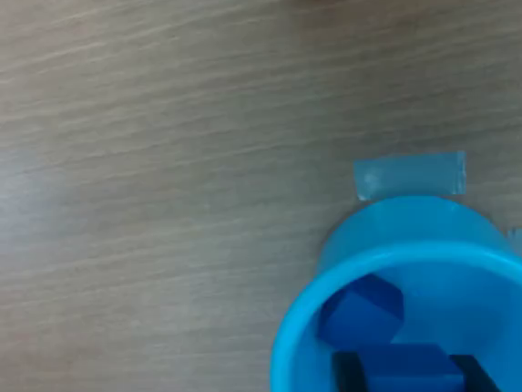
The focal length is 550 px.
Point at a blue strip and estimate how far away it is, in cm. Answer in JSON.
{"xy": [434, 173], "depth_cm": 22.6}
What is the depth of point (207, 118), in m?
0.232
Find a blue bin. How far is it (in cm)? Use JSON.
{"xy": [478, 301], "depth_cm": 23.6}
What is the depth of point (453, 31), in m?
0.209
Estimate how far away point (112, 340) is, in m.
0.273
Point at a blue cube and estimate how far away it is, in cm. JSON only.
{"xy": [361, 316], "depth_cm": 21.9}
